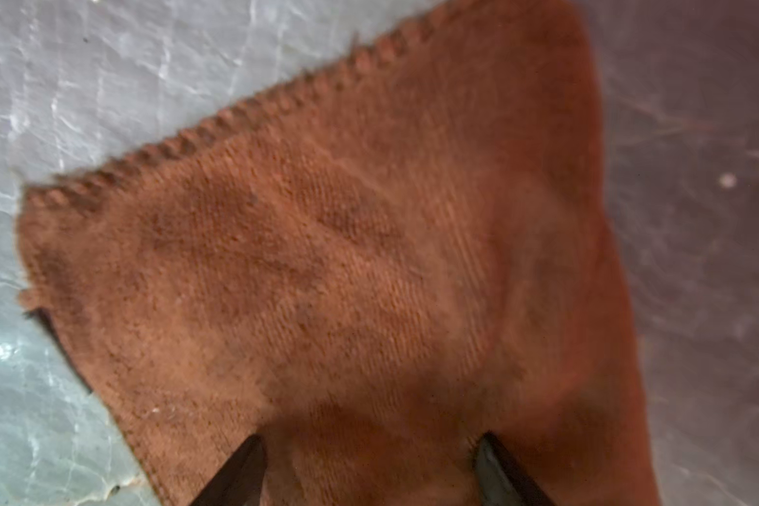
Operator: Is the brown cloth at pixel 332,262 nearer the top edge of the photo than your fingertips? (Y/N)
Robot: Y
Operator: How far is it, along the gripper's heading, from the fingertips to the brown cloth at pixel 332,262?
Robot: about 12 mm
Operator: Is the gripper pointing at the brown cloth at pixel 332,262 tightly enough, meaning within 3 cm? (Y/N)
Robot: N
